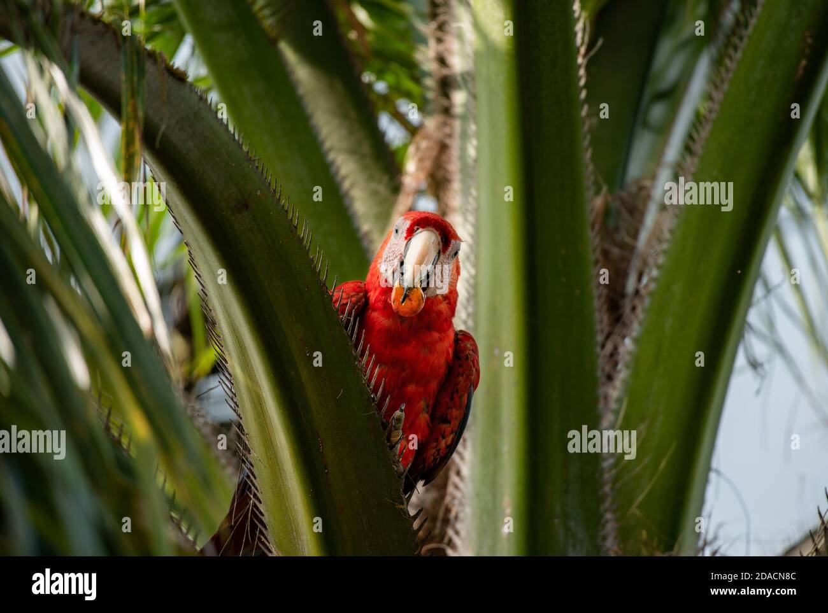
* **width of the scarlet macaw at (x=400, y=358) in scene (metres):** 0.21
